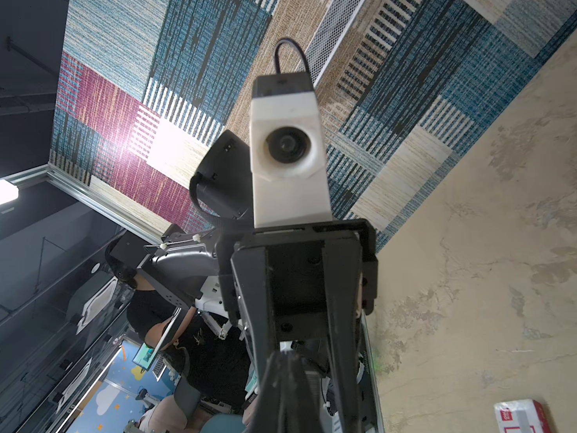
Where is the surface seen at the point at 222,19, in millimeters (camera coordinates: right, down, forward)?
(-147, -410, 582)

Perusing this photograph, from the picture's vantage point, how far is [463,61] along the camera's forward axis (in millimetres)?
562

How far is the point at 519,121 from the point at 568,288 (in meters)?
0.317

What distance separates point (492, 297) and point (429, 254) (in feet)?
0.523

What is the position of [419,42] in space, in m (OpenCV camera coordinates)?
(0.277, -0.343, 0.560)

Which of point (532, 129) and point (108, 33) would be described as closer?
point (532, 129)

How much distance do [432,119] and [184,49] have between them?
0.599 m

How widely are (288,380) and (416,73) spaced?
0.670 meters

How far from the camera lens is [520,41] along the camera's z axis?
53.6 centimetres

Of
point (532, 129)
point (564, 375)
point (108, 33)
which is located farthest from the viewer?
point (108, 33)

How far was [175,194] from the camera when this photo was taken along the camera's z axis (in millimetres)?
777

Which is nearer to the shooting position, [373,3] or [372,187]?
[373,3]

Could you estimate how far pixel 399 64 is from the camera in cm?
58.0

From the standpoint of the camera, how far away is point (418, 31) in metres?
0.552

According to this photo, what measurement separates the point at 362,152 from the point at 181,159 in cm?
48.9

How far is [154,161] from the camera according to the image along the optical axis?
0.741m

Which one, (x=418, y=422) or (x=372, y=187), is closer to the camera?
(x=418, y=422)

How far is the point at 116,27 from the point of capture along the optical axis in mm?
606

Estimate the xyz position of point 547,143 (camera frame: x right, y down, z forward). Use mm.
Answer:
(389, -103, 402)

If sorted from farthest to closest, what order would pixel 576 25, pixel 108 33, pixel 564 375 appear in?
pixel 108 33 → pixel 576 25 → pixel 564 375

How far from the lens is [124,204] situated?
2.658ft

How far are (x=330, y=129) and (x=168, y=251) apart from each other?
45.9cm

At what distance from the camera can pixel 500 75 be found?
0.564 meters
